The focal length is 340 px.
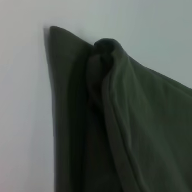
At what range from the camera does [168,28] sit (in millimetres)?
396

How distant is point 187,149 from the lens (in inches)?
13.59

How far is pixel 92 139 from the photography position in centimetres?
24.1

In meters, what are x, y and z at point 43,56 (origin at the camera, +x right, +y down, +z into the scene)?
(-0.034, -0.026, 0.228)

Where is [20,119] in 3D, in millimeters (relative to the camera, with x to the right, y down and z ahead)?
(-43, 13, 203)

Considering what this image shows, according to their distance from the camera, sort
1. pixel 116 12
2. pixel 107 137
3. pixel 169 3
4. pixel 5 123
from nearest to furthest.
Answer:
pixel 5 123 → pixel 107 137 → pixel 116 12 → pixel 169 3

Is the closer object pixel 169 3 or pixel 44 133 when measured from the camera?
pixel 44 133

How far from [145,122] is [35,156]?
117 millimetres

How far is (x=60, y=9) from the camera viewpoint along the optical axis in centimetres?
25.2

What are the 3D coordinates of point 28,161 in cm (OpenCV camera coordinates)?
(-3.8, 3.7, 20.1)

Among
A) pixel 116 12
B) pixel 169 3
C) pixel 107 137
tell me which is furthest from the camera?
pixel 169 3

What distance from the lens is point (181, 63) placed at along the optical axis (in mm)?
404

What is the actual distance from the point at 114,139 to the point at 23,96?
0.071 meters

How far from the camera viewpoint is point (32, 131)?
0.682 feet

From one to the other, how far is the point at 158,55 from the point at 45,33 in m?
0.160

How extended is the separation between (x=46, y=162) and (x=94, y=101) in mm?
60

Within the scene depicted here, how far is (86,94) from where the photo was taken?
252 mm

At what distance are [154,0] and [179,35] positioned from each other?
0.060 m

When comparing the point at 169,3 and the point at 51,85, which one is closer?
the point at 51,85

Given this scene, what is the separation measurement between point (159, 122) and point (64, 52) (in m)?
0.123

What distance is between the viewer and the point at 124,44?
0.309 meters

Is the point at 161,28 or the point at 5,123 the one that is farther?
the point at 161,28

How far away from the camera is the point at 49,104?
223 mm
